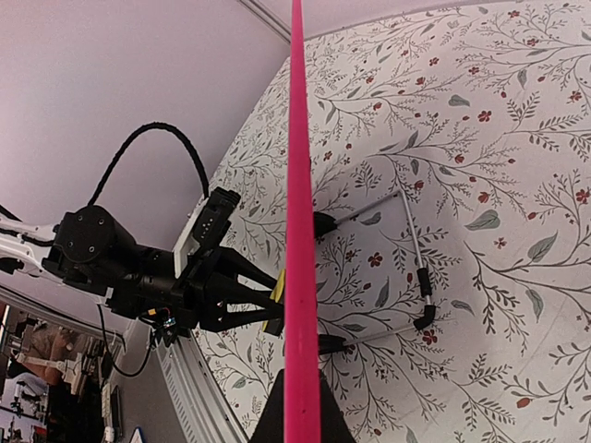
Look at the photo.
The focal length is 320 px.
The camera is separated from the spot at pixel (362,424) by 248 millimeters.
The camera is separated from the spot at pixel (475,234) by 253 millimeters.
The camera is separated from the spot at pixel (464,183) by 281 millimeters.
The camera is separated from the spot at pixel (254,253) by 494 millimeters.
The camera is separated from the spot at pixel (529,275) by 202 millimeters.
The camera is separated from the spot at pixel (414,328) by 260 millimeters.
